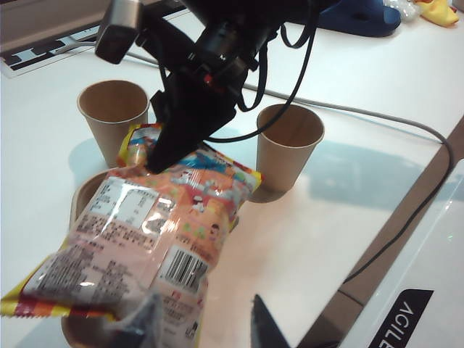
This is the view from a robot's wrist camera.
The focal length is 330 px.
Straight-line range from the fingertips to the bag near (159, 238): 0.142 metres.
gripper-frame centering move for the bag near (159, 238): 0.046 metres left, 0.071 metres down.
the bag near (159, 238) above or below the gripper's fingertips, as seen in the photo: Above.
